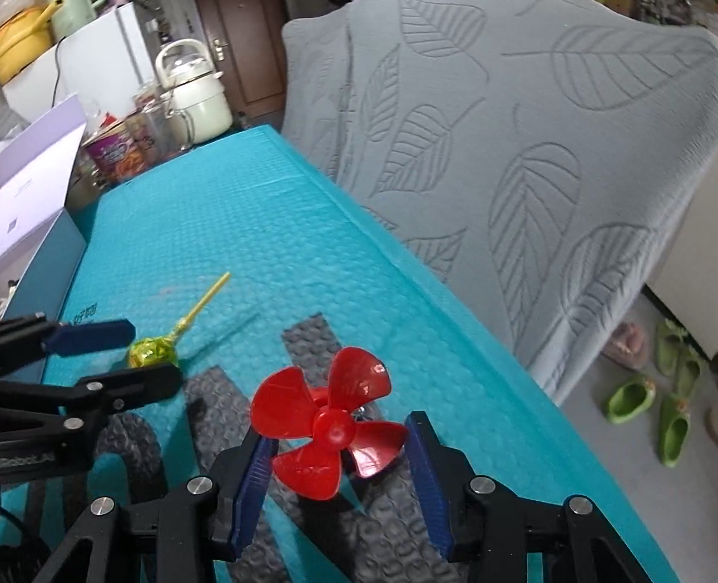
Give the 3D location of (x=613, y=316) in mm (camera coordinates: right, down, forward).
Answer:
(187, 12, 201)

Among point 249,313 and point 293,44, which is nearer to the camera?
point 249,313

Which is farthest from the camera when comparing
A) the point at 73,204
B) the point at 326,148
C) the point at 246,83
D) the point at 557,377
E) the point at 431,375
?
the point at 246,83

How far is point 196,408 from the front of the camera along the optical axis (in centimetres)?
15.0

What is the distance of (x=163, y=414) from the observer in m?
0.149

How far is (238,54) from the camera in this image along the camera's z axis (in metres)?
2.894

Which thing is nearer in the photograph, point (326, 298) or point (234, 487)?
point (234, 487)

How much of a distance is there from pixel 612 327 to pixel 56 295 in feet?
1.577

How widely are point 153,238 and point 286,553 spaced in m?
0.286

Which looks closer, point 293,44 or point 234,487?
point 234,487

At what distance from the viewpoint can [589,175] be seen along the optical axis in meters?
0.193

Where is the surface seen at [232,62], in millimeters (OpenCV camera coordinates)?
(-1302, -2535, 2930)

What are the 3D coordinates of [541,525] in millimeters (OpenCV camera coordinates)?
(44, 53, 57)

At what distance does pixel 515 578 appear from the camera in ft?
0.134

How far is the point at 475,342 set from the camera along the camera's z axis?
0.481 ft

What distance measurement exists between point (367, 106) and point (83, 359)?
0.405m

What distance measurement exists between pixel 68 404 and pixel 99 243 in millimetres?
295

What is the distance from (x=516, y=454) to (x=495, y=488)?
0.157 ft

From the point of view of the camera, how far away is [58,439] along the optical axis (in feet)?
0.235

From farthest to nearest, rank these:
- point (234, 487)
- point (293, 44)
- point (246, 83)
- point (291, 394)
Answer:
point (246, 83) > point (293, 44) > point (291, 394) > point (234, 487)

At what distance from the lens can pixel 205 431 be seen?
0.141 m

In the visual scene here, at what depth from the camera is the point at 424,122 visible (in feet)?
1.073

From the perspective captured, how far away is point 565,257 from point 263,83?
398.3cm
